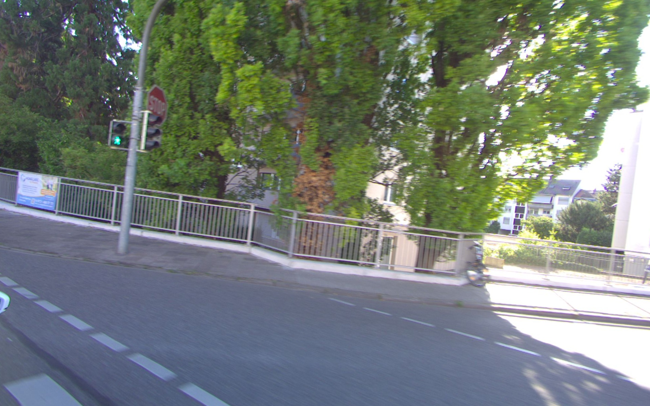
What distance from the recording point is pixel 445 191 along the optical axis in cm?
914

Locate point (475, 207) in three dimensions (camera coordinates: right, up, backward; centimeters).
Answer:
(403, -12, -908)

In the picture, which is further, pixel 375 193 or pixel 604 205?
pixel 604 205

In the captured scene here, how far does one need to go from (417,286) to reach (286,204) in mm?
3919

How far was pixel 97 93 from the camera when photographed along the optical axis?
22.9 meters

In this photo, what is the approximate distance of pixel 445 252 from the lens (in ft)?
33.7

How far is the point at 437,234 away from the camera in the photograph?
887 cm

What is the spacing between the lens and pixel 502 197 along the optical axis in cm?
1020

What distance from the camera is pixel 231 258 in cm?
845

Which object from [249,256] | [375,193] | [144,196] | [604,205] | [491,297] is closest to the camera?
[491,297]

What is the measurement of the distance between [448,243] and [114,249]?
320 inches

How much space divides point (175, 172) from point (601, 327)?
10.5 m

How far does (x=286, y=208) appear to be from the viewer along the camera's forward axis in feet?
29.5

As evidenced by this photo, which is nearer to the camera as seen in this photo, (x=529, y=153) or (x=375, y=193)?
(x=529, y=153)

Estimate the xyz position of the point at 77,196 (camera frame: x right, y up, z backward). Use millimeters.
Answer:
(-9752, 237, -13360)

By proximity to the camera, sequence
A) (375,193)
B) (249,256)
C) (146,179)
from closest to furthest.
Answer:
1. (249,256)
2. (146,179)
3. (375,193)

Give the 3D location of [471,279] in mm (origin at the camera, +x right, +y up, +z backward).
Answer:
(3943, -1987, -9078)

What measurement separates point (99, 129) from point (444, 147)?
72.9 feet

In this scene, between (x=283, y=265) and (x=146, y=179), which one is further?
(x=146, y=179)

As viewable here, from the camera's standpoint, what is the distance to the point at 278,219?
8732mm

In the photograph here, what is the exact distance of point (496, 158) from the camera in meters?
10.8

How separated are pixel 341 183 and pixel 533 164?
7.00 meters

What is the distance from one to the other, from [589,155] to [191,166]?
1047 centimetres
